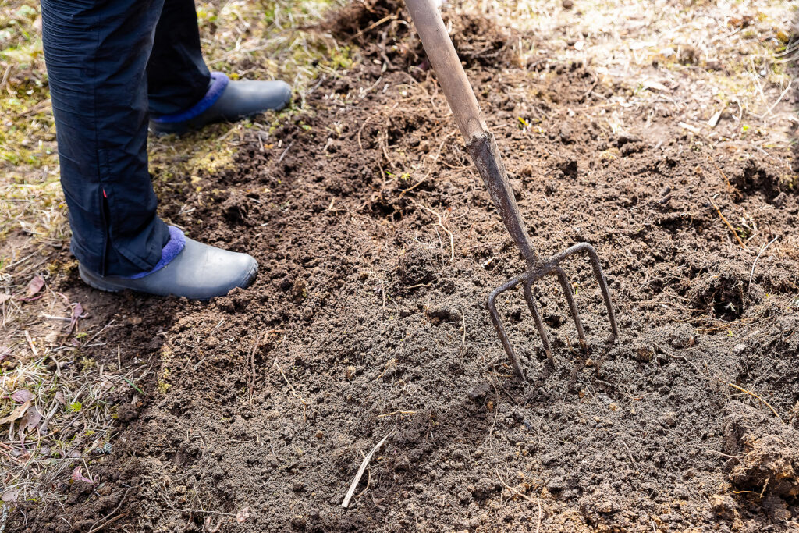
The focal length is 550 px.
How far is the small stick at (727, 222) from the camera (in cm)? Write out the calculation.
Edge pixels: (709, 197), (745, 248)
Physical span ~ 27.4 cm
Span in the image = sqrt((745 - 709)**2 + (248 - 197)**2) = 62 px
Depth = focal length * physical span / span in the image = 550 * 27.4 / 62 = 243.1 cm
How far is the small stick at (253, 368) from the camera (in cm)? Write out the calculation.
Edge pixels: (261, 332), (249, 402)
Physical span ~ 29.2 cm
Span in the image = sqrt((261 - 249)**2 + (402 - 332)**2) = 71 px
Depth = focal length * physical span / span in the image = 550 * 29.2 / 71 = 226.2 cm
